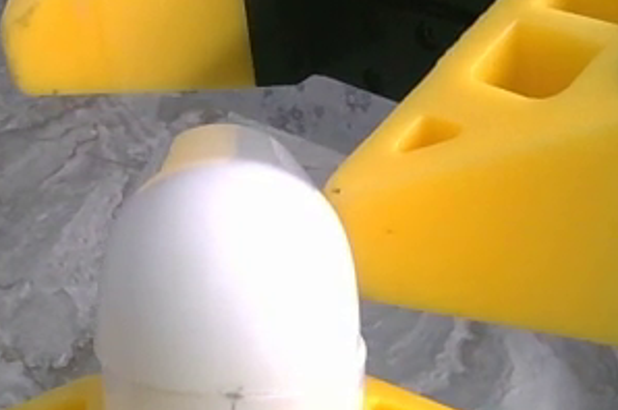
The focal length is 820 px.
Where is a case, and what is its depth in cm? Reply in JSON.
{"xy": [229, 340], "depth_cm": 5.7}
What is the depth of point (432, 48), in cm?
16.9
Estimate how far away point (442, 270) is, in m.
0.090
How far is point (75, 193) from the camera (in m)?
0.591
